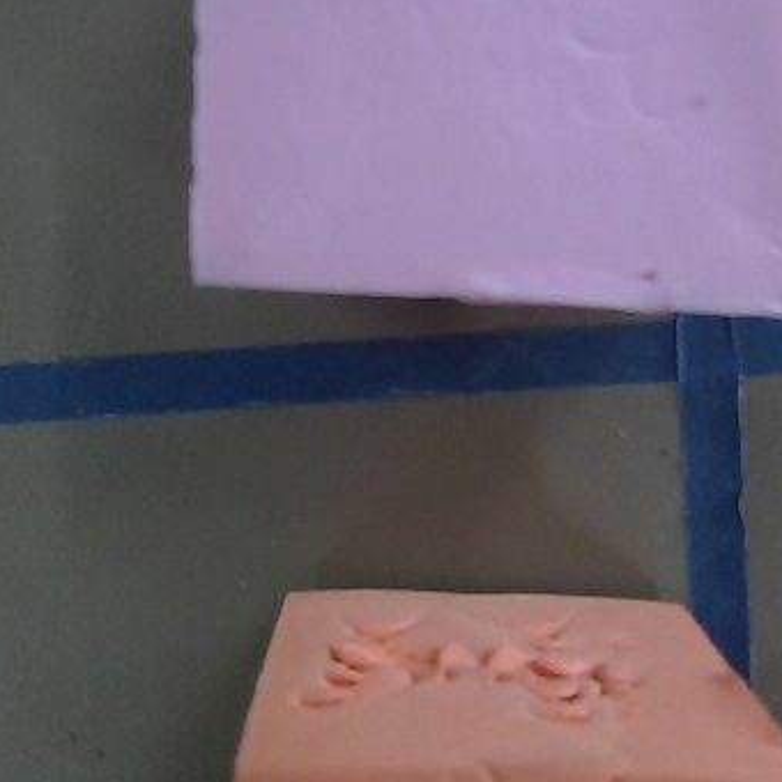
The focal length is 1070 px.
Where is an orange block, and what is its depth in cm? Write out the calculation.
Position in the image: (520, 732)
Edges: (251, 706), (762, 706)
Apparent span = 762 - 251 = 511 px
Real span: about 6.1 cm
Depth = focal length * real span / apparent span = 1070 * 6.1 / 511 = 12.8 cm
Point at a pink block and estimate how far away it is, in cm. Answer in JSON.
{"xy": [511, 10], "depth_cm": 10.5}
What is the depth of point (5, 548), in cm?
16.9
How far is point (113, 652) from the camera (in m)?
0.171
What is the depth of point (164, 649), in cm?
17.1
